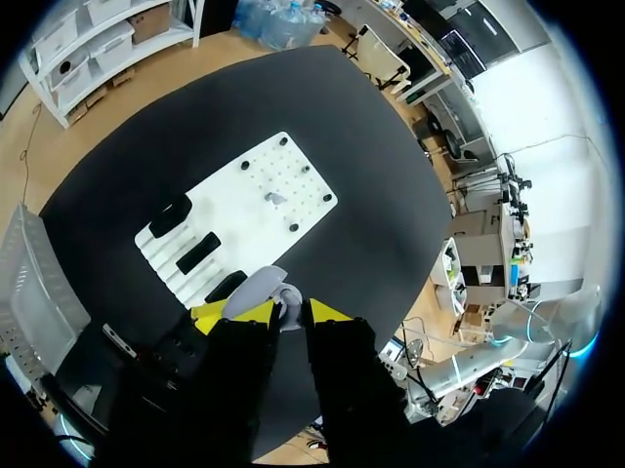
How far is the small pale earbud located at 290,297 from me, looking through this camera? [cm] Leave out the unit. 11.3
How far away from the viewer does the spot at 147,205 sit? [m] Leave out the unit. 0.240
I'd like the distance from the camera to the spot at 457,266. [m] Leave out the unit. 1.422
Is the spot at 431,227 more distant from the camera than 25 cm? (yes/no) yes
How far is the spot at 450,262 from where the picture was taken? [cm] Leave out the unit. 138.1
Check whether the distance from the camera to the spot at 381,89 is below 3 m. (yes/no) yes
